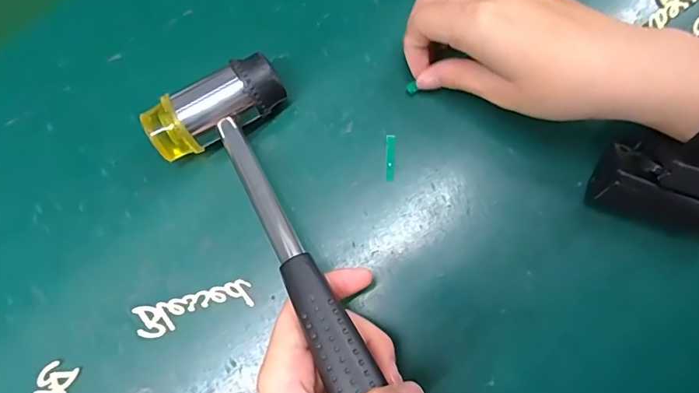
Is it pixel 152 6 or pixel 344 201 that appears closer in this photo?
pixel 344 201

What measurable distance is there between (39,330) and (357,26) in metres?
0.259

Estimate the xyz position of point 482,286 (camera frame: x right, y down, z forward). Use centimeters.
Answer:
(7.5, 5.0, 26.1)

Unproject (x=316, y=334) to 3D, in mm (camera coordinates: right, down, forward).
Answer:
(-14, 61, 211)

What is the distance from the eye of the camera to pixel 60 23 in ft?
1.048

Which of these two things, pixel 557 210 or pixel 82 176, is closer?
pixel 557 210

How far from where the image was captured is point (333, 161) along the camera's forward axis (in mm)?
285

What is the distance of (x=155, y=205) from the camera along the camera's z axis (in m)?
0.287

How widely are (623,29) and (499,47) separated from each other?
0.198 ft

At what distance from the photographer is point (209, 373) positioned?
265 millimetres

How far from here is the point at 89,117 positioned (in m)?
0.301

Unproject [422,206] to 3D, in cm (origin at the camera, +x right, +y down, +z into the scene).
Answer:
(4.3, 0.6, 27.4)

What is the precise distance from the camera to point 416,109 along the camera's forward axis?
284 mm

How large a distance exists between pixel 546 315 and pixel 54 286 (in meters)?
0.280

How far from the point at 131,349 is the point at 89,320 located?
0.030m

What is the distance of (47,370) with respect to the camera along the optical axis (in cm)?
27.0

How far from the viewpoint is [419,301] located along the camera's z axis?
26.5 centimetres

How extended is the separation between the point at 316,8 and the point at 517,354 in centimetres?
24.2

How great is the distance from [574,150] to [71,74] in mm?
313

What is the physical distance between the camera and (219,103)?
0.260 m

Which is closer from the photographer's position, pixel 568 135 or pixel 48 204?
pixel 568 135
